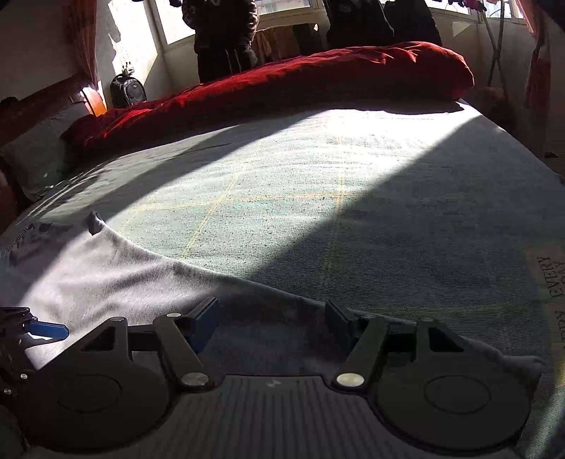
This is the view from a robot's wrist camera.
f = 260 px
closest to lens, the spot at pixel column 382, row 334 or the spot at pixel column 286, row 144: the spot at pixel column 382, row 334
farther of the spot at pixel column 382, row 29 and the spot at pixel column 83, row 226: the spot at pixel column 382, row 29
viewer distance to the spot at pixel column 369, row 29: 39.3 inches
the spot at pixel column 142, row 96 depth estimate: 63.6 inches
depth of the spot at pixel column 70, row 121: 39.1 inches
